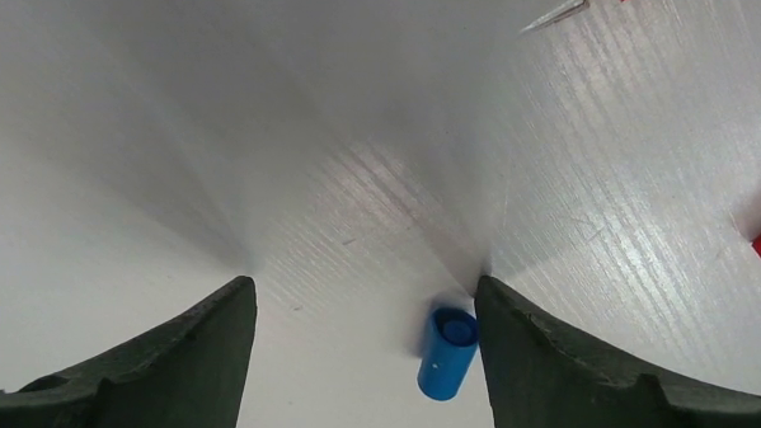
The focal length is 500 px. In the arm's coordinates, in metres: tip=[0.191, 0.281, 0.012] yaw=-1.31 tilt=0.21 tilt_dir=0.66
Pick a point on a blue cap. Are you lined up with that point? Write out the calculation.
Blue cap: at (447, 354)
Going straight down, the gripper lands at: (365, 273)
Gap right in the image ≈ 0.027 m
Gap up in the image ≈ -0.023 m
Image right, in the arm's axes = (cos(yaw), sin(yaw)) = (cos(-1.31), sin(-1.31)) = (0.258, -0.966)
Image up, in the arm's axes = (-sin(yaw), cos(yaw)) = (0.966, 0.258)
Move = gap right × image right + gap up × image up = 0.027 × (0.258, -0.966) + (-0.023) × (0.966, 0.258) = (-0.015, -0.032) m
New position = tip + move = (0.191, 0.281) + (-0.015, -0.032) = (0.176, 0.249) m
Distance to move = √((-0.015)² + (-0.032)²) = 0.035 m
Lined up (within 0.02 m)? 0.035 ≥ 0.02, so no
